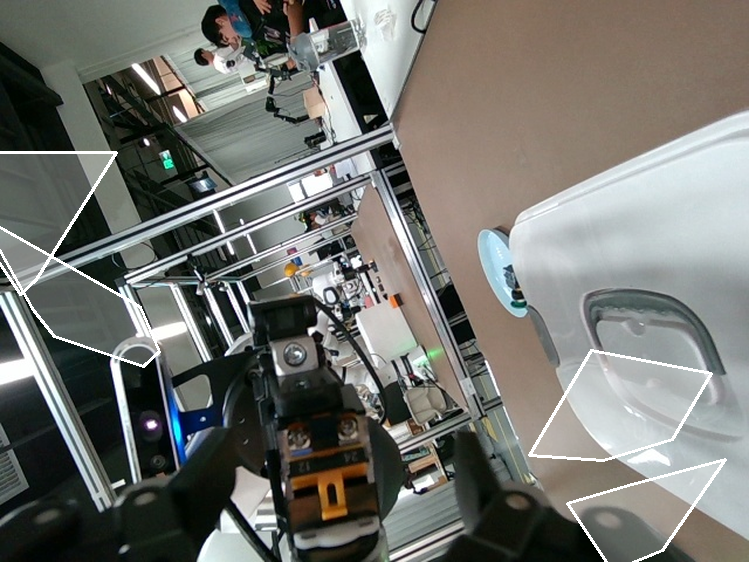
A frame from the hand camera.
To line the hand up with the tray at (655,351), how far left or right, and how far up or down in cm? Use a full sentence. To line the gripper up with the tray at (655,351), it should move 18.2 cm right and 0.5 cm up.
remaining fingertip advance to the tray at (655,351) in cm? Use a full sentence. Counting only the direction the gripper points, the tray at (655,351) is ahead of the jaw tips by 11.0 cm.
